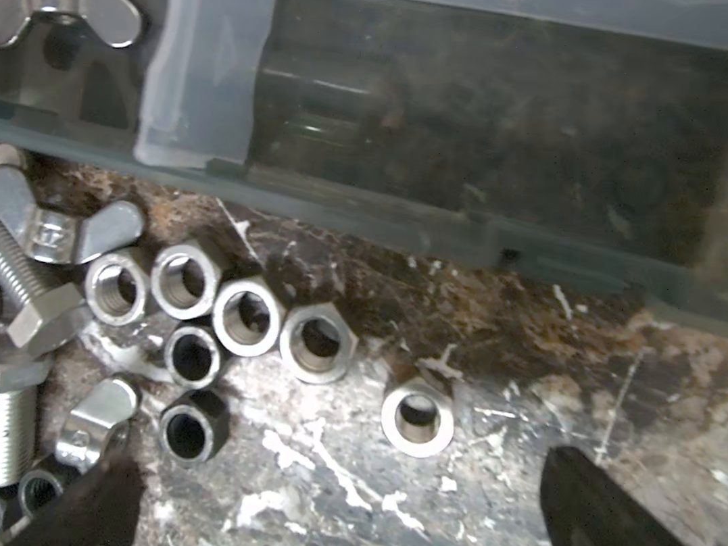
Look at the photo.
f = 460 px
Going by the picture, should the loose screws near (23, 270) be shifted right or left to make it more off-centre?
left
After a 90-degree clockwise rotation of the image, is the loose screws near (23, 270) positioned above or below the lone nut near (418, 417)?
above
